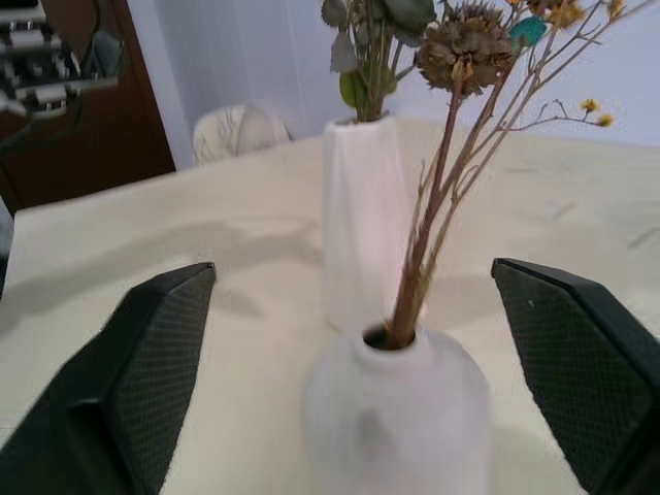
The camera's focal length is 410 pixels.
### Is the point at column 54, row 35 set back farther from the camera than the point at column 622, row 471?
yes

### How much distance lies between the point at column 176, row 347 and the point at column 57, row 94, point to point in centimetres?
31.6 cm

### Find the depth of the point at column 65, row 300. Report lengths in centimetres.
40.4 cm

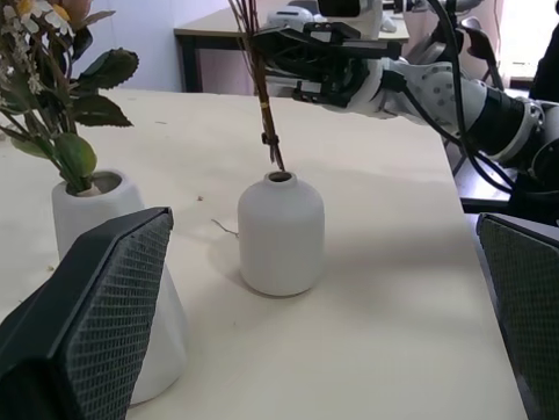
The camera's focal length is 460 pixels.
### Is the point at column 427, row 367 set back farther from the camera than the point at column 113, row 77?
yes

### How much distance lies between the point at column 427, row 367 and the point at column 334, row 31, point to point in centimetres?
25.7 cm

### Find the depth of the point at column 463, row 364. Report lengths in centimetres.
32.2 cm

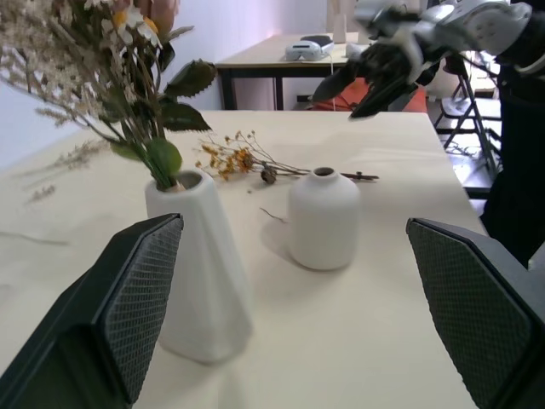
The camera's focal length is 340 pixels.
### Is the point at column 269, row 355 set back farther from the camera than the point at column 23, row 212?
no

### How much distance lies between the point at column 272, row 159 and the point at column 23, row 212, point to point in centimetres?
40.2 cm

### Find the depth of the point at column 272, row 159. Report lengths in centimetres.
58.8 cm

